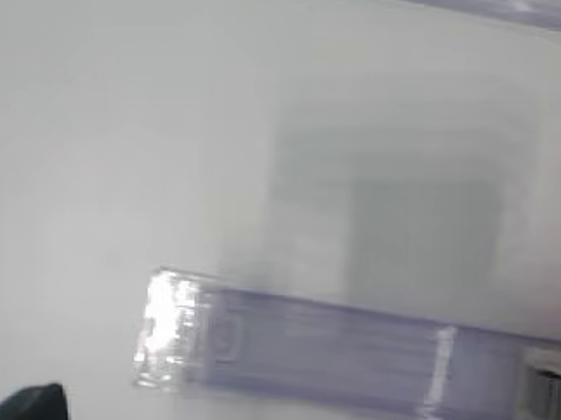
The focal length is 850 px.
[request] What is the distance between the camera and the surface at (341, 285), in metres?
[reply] 0.285 metres from the camera.
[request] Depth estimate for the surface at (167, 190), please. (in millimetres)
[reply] Looks like 284 millimetres.
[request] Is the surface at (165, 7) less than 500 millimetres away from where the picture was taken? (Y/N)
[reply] Y
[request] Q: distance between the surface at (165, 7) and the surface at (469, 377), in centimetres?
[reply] Close to 16.0 centimetres.
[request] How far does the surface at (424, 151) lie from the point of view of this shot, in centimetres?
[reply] Depth: 28.6 centimetres.
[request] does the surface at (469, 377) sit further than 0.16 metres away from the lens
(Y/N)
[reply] Y
